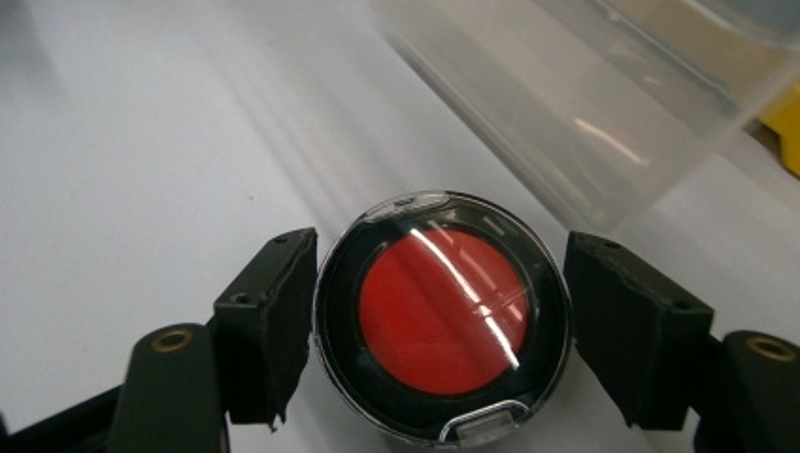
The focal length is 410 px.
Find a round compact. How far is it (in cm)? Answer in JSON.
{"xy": [442, 299], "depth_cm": 8.6}
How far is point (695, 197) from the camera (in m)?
0.138
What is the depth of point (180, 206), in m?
0.137
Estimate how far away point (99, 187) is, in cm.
14.0
